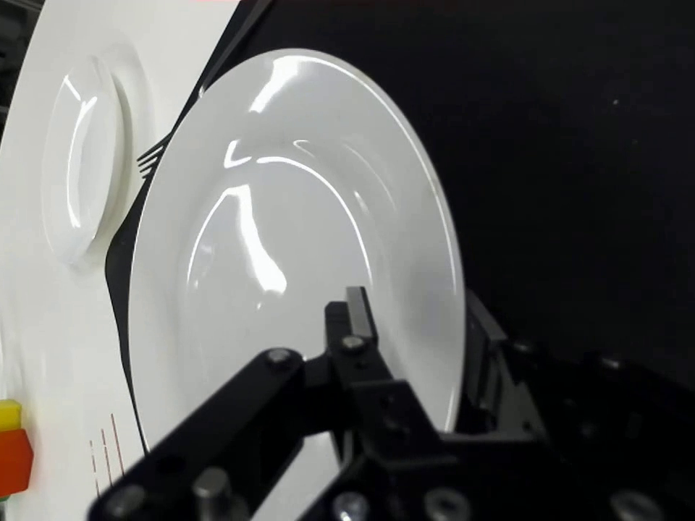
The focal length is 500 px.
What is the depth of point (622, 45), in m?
0.151
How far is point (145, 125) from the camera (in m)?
0.386
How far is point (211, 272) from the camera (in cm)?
27.9
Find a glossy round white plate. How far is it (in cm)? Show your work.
Position in the image: (83, 143)
Edge pixels: (66, 262), (97, 57)
Apparent span = sqrt((97 - 66)^2 + (262 - 57)^2) = 207 px
Physical span: about 18.8 cm
Depth = focal length * physical span / apparent span = 500 * 18.8 / 207 = 45.4 cm
